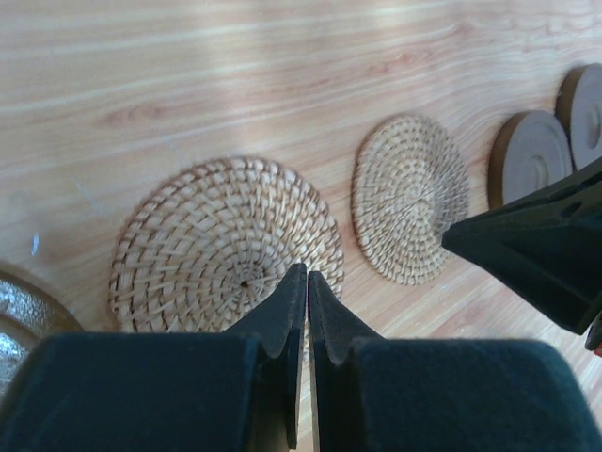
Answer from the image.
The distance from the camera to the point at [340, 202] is 19 centimetres.
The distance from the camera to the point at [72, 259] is 13 centimetres.
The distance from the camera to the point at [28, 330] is 12 centimetres.
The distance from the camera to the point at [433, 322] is 24 centimetres.
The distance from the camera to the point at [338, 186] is 19 centimetres.
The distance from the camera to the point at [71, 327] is 12 centimetres.
